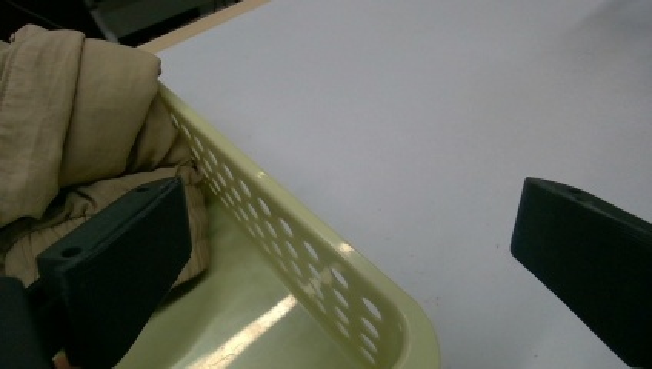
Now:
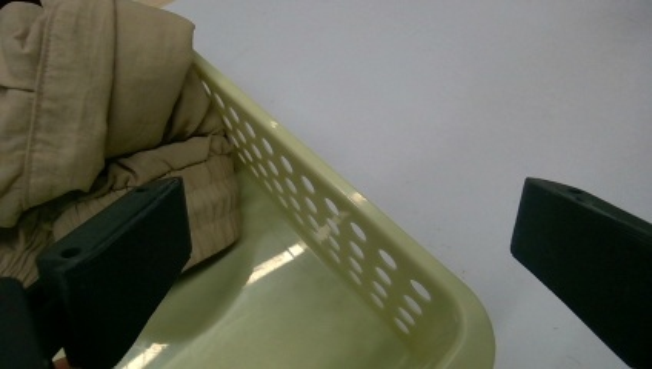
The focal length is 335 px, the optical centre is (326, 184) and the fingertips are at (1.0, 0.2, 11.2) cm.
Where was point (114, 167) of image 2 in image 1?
[71, 195]
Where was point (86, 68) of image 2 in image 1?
[45, 97]
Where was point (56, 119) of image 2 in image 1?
[9, 145]
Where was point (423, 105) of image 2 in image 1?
[397, 136]
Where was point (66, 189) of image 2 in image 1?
[16, 216]
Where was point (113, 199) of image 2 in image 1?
[70, 227]
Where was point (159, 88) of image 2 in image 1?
[121, 117]
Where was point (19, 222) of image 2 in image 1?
out of view
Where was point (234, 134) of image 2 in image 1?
[202, 165]
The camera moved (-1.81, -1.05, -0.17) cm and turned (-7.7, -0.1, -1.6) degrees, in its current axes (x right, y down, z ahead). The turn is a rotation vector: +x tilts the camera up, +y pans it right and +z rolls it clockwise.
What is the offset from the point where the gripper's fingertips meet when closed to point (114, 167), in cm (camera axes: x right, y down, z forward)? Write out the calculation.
In image 1: (71, 195)
Lens distortion: small
Without the rotation = (71, 195) rotated by (7.7, 0.1, 1.6) degrees = (71, 143)
Parallax in x = 71 - 114 = -43 px
Pixels from centre = 71 - 326 = -255 px
Depth = (focal length · move right - pixels from centre · move ahead) / parallax = (335 · (-1.81) - (-255) · (-0.17)) / (-43) = (-606.35 - 43.35) / (-43) = -649.7 / (-43) = 15.1 cm
Right of the camera = (x - centre x) · depth / focal length = (114 - 326) · 15.1 / 335 = -9.6 cm
Down from the camera = (y - centre y) · depth / focal length = (167 - 184) · 15.1 / 335 = -0.8 cm
From the fingertips = (right, down, depth) - fingertips = (-9.6, -0.8, 15.1) - (1.0, 0.2, 11.2) = (-10.6, -1.0, 3.9) cm
Between the fingers? no
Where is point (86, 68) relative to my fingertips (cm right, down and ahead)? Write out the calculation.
In image 1: (45, 97)
Lens distortion: small
Without the rotation = (45, 97) rotated by (7.7, 0.1, 1.6) degrees = (36, 39)
Parallax in x = 36 - 86 = -50 px
Pixels from centre = 36 - 326 = -290 px
Depth = (focal length · move right - pixels from centre · move ahead) / parallax = (335 · (-1.81) - (-290) · (-0.17)) / (-50) = (-606.35 - 49.3) / (-50) = -655.65 / (-50) = 13.1 cm
Right of the camera = (x - centre x) · depth / focal length = (86 - 326) · 13.1 / 335 = -9.4 cm
Down from the camera = (y - centre y) · depth / focal length = (68 - 184) · 13.1 / 335 = -4.5 cm
From the fingertips = (right, down, depth) - fingertips = (-9.4, -4.5, 13.1) - (1.0, 0.2, 11.2) = (-10.4, -4.7, 1.9) cm
Between the fingers? no
